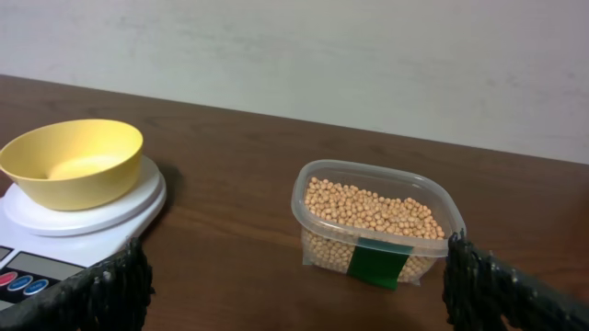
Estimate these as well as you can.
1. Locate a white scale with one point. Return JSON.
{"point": [55, 241]}
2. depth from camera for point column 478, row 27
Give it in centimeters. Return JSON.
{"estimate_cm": 49.0}
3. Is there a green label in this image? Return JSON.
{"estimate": true}
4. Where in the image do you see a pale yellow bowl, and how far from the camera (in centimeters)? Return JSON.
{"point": [75, 161], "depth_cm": 31.8}
